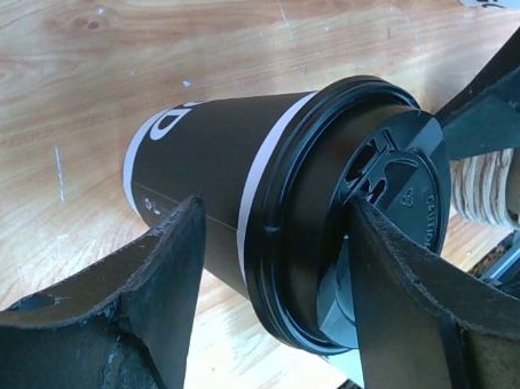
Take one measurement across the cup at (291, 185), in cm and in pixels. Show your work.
True size ~ 8.1 cm
Edges: (214, 273), (385, 82)
Size in pixels = sqrt((385 - 214)**2 + (273 - 82)**2) = 256 px
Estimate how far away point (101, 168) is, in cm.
21.3
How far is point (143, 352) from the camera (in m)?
0.079
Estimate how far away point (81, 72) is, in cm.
20.2
